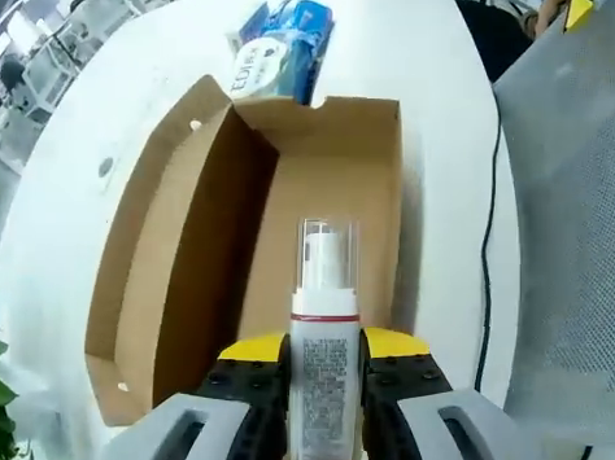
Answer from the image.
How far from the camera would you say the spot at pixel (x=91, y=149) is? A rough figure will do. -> about 0.40 m
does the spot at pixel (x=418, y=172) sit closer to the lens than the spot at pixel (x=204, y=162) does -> no
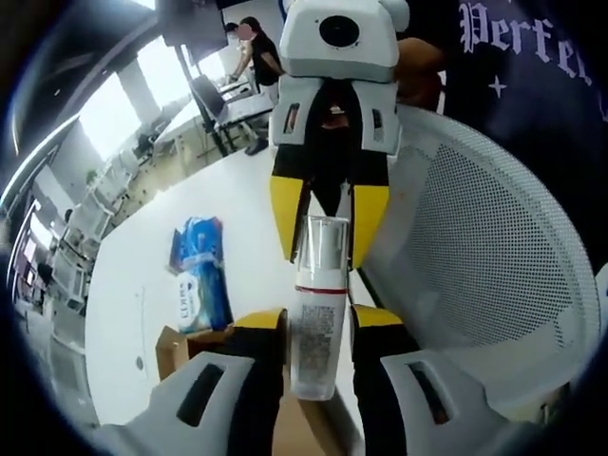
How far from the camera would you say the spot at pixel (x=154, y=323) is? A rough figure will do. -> about 0.34 m
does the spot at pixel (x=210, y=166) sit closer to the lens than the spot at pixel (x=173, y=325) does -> no
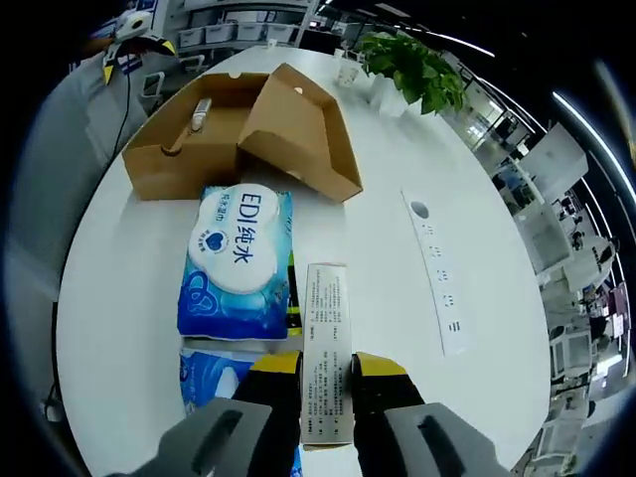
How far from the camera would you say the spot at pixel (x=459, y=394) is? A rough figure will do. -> about 0.22 m
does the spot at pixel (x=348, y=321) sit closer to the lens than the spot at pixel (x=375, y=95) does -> yes
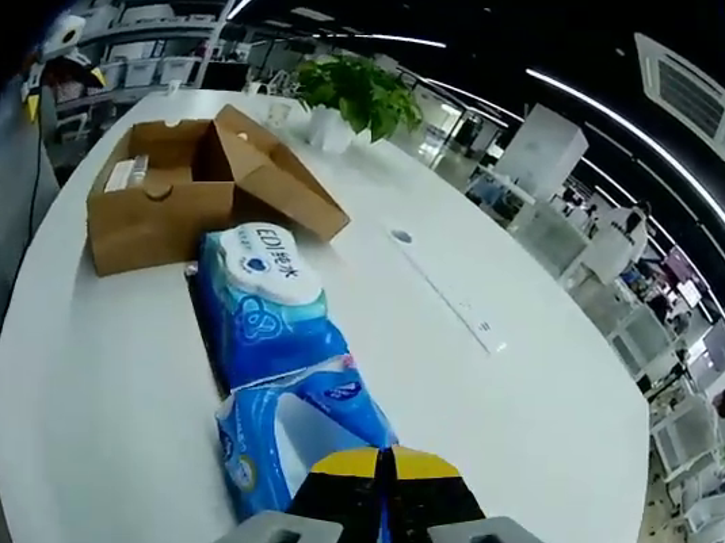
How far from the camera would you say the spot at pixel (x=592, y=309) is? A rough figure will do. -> about 1.99 m
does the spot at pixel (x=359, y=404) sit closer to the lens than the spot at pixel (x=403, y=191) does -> yes
